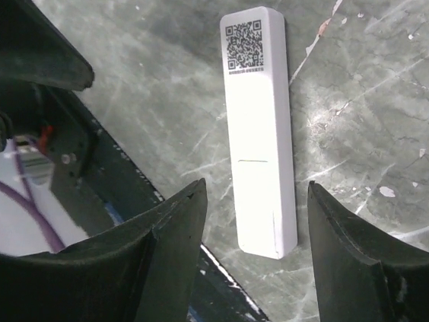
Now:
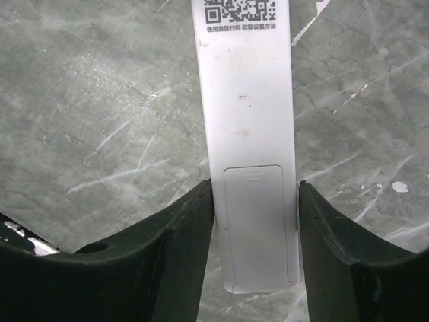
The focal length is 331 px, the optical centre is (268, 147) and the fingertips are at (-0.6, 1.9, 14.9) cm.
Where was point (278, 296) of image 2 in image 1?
[296, 274]
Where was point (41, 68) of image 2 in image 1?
[170, 104]
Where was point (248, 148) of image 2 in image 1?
[252, 148]
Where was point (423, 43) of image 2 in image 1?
[389, 66]
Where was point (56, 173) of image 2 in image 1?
[175, 164]
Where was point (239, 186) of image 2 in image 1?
[247, 173]
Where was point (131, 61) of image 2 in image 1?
[208, 97]
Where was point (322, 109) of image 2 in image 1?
[317, 124]
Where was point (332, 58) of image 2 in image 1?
[320, 86]
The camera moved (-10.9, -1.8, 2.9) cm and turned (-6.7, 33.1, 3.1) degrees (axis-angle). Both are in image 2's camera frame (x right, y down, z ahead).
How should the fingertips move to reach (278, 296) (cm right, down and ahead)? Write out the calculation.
Match in image 1: (296, 274)
Lens distortion: small
Corrected for the turn = (296, 274) rotated by (6.7, -33.1, -3.1) degrees = (100, 247)
Parallax in x = 100 - 278 = -178 px
Pixels from centre = 100 - 268 = -168 px
Depth = (focal length * move right - pixels from centre * move ahead) / parallax = (331 * (-10.9) - (-168) * 2.9) / (-178) = (-3607.9 - (-487.2)) / (-178) = -3120.7 / (-178) = 17.5 cm
Right of the camera = (x - centre x) * depth / focal length = (278 - 268) * 17.5 / 331 = 0.5 cm
Down from the camera = (y - centre y) * depth / focal length = (296 - 147) * 17.5 / 331 = 7.9 cm
Offset = (right, down, depth) - fingertips = (0.5, 7.9, 17.5) - (-0.6, 1.9, 14.9) = (1.1, 6.0, 2.6) cm
Would closing now pinch that exact spot? no
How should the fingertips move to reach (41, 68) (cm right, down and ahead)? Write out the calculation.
Match in image 1: (170, 104)
Lens distortion: small
Corrected for the turn = (170, 104) rotated by (6.7, -33.1, -3.1) degrees = (-135, 46)
Parallax in x = -135 - 41 = -176 px
Pixels from centre = -135 - 268 = -403 px
Depth = (focal length * move right - pixels from centre * move ahead) / parallax = (331 * (-10.9) - (-403) * 2.9) / (-176) = (-3607.9 - (-1168.7)) / (-176) = -2439.2 / (-176) = 13.9 cm
Right of the camera: about -9.7 cm
Down from the camera: about -3.4 cm
Offset = (right, down, depth) - fingertips = (-9.7, -3.4, 13.9) - (-0.6, 1.9, 14.9) = (-9.1, -5.3, -1.0) cm
Would closing now pinch that exact spot? no
